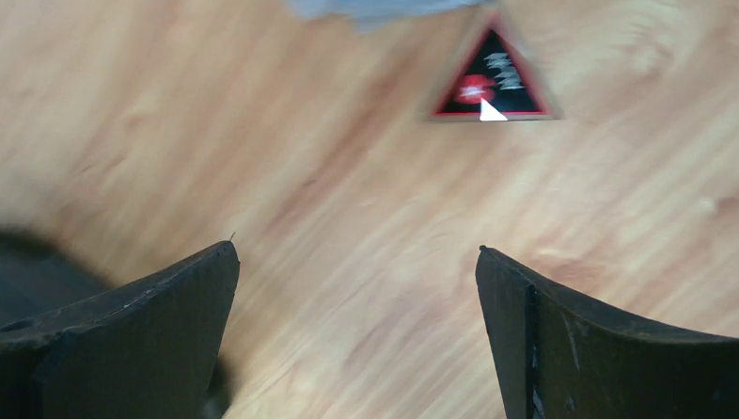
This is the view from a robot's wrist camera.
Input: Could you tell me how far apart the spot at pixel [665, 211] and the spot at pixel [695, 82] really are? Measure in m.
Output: 0.064
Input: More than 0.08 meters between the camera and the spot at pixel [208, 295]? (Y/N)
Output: Y
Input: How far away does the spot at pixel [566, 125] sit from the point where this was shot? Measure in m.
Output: 0.207
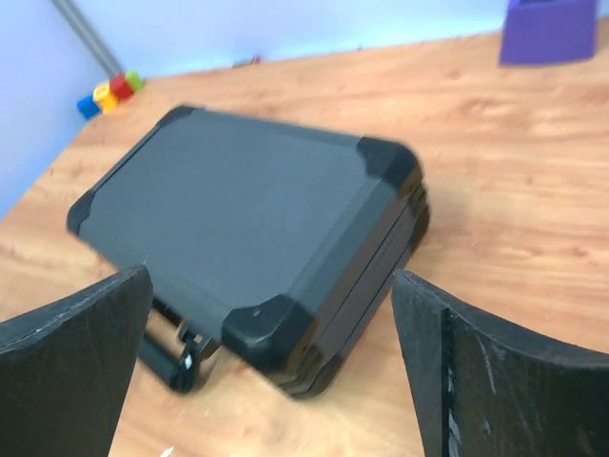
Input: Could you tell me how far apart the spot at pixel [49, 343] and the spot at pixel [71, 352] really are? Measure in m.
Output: 0.010
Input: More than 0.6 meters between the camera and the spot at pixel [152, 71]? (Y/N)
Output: Y
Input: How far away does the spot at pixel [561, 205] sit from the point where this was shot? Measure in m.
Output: 0.354
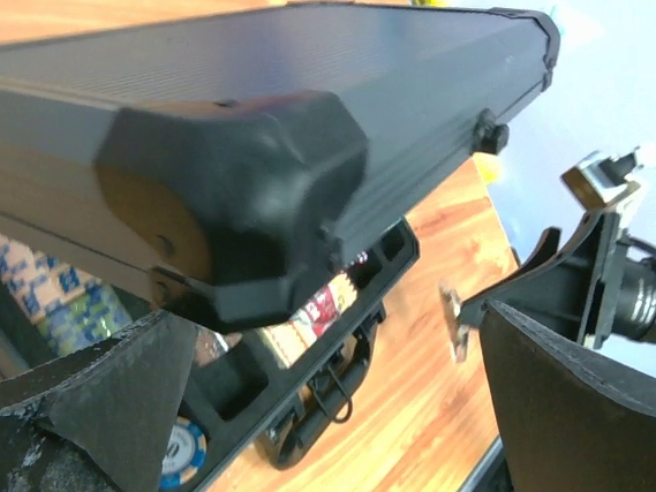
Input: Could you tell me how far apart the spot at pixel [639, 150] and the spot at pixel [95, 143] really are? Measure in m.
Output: 0.395
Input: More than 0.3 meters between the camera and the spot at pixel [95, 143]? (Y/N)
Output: N
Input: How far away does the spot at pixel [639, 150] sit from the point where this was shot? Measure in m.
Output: 0.377
